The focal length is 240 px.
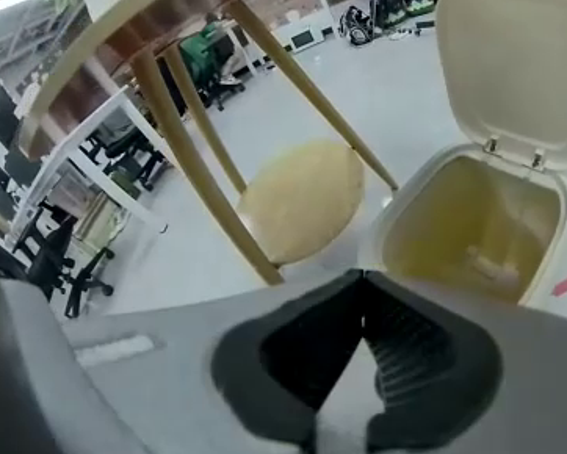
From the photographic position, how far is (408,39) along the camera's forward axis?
4.345 ft

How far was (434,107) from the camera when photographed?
0.829 m

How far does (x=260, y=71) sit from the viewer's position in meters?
2.773

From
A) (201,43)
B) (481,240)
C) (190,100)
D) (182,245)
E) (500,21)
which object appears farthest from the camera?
(201,43)

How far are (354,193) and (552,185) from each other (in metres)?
0.374

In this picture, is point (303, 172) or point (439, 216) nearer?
point (439, 216)

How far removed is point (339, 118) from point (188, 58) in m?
2.416

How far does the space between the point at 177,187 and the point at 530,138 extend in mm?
2010

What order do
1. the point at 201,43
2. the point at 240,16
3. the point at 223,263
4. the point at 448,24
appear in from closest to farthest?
the point at 448,24 < the point at 240,16 < the point at 223,263 < the point at 201,43

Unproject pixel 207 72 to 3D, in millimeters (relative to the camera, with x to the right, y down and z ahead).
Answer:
(-915, -1558, 2264)

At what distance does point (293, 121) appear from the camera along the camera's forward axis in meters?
1.498

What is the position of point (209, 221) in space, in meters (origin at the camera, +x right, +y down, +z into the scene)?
(-0.394, -0.020, 1.330)

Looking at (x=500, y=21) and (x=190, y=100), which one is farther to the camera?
(x=190, y=100)

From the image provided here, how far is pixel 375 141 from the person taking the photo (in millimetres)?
946

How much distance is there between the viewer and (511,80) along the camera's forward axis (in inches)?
5.09

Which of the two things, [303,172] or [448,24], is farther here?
[303,172]

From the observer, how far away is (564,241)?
0.138 m

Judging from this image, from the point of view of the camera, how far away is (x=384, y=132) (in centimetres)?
94.4

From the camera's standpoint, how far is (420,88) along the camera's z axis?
94.6cm

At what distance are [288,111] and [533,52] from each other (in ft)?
5.541

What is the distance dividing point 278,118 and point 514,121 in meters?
1.663

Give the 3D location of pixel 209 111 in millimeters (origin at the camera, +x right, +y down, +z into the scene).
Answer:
(-961, -1310, 2716)

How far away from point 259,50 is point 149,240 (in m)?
2.867
